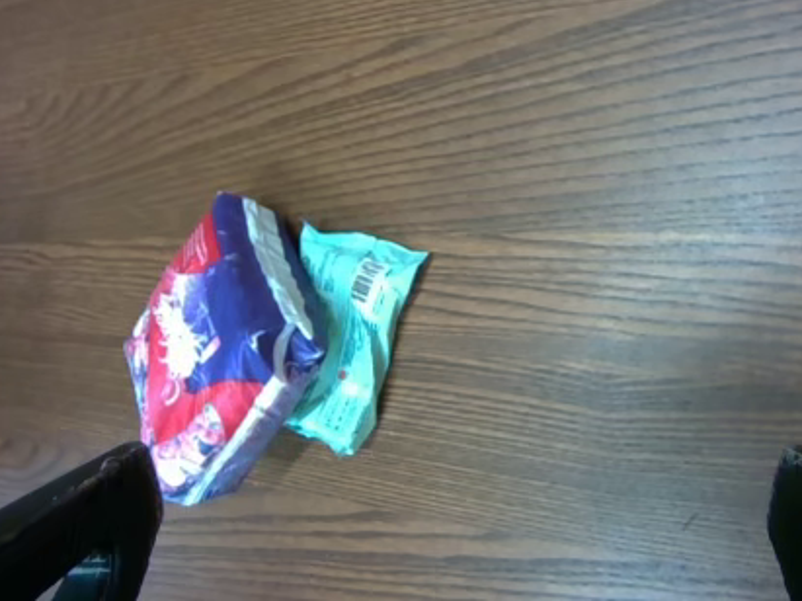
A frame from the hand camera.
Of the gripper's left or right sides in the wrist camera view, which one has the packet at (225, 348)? Left.
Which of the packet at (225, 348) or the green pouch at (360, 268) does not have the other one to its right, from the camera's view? The green pouch.
